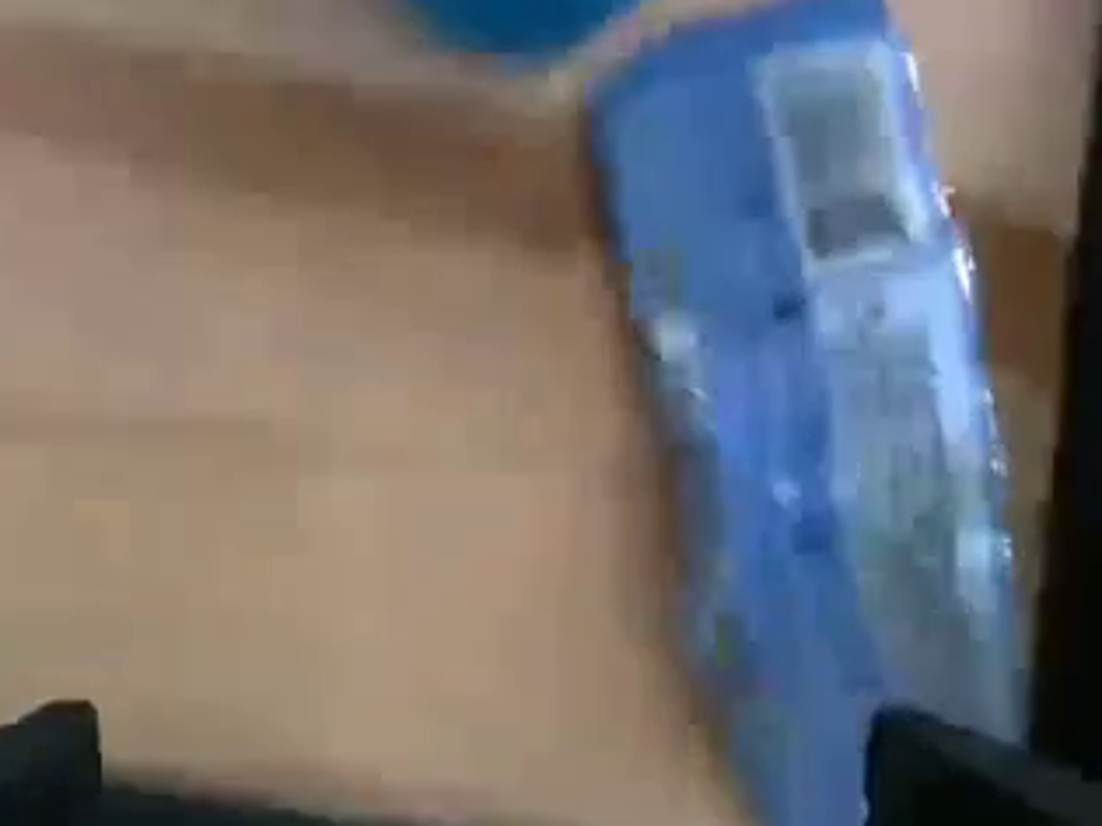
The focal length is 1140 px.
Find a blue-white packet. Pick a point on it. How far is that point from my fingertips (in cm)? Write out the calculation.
Where the fingertips would meet: pixel (519, 768), depth ≈ 10.9 cm
Blue-white packet: pixel (802, 288), depth ≈ 15.5 cm
Forward = object depth − fingertip depth = 15.5 − 10.9 = 4.6 cm
Right of the fingertips ≈ 4.3 cm
Down from the fingertips ≈ -5.8 cm
Total distance = √(forward² + right² + down²) = √(4.6² + 4.3² + (-5.8)²) = 8.6 cm
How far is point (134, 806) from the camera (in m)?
0.147
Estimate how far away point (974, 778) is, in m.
0.090
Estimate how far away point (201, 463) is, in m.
0.156
